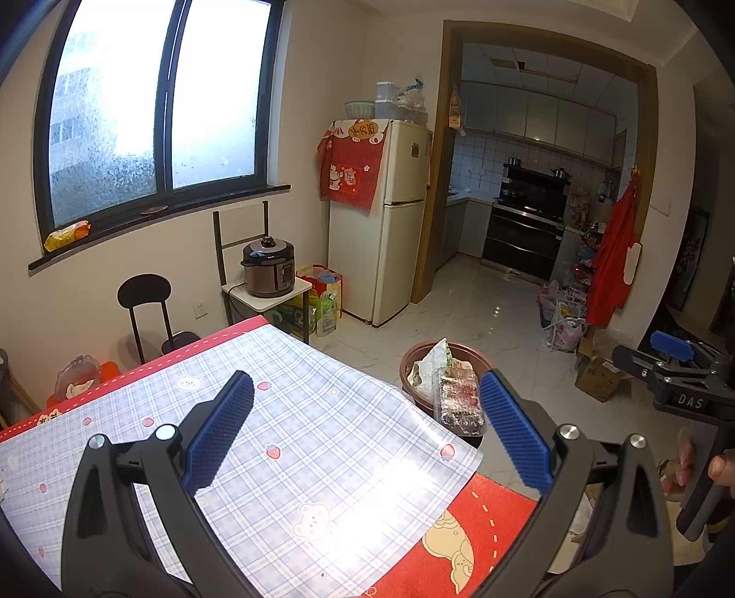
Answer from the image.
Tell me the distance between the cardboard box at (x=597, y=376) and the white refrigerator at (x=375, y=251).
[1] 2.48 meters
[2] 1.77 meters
2
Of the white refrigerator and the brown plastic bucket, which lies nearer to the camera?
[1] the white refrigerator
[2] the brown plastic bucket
2
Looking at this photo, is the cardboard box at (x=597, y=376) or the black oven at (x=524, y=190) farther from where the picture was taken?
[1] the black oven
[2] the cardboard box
1
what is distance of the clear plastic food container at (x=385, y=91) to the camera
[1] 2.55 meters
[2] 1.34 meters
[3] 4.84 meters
2
